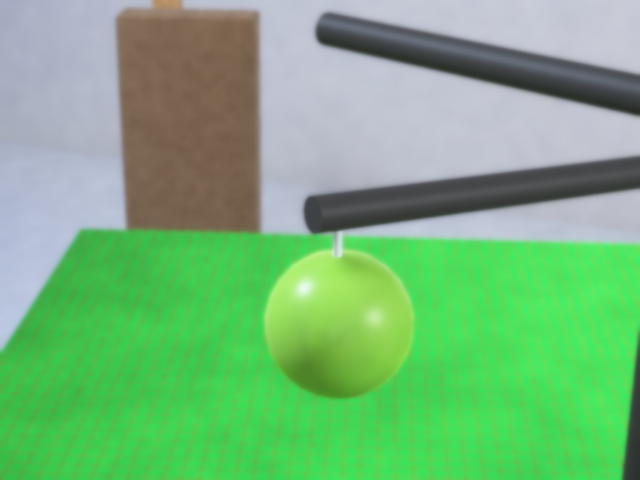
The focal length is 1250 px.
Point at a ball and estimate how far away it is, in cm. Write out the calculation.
Location: (339, 324)
Edge pixels: (265, 324), (413, 324)
Apparent span = 413 - 265 = 148 px
True span: about 4.1 cm
Depth = focal length * true span / apparent span = 1250 * 4.1 / 148 = 34.6 cm
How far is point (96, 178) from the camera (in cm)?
388.5
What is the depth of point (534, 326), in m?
0.82
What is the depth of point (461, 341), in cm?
79.9
